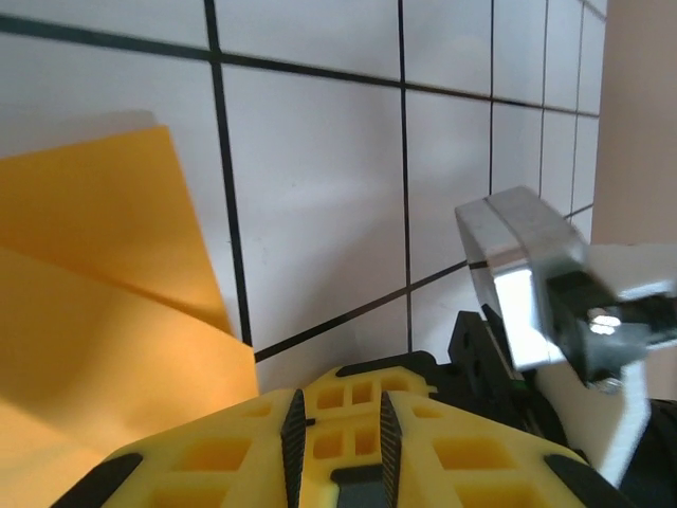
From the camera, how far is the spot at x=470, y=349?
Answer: 6.4 in.
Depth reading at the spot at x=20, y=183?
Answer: 3.7 in.
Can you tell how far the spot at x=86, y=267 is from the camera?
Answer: 4.2 in.
